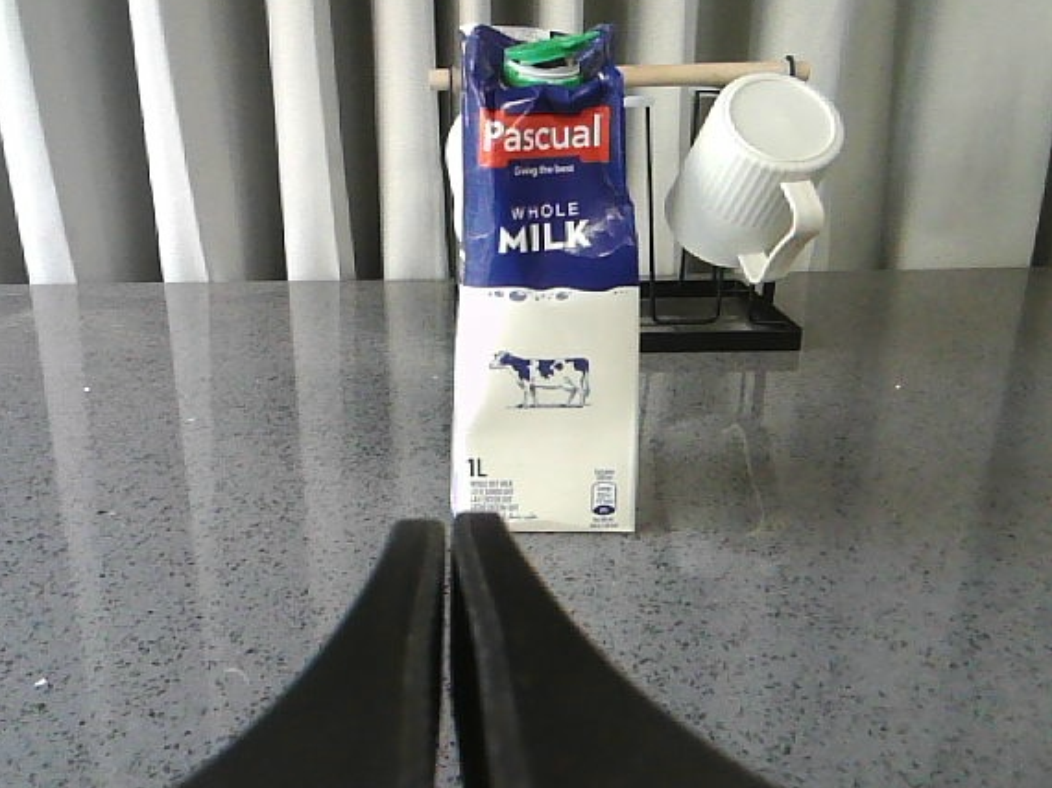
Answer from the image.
the cup est. width: 3.2 in.
max dimension of the cup: 4.6 in.
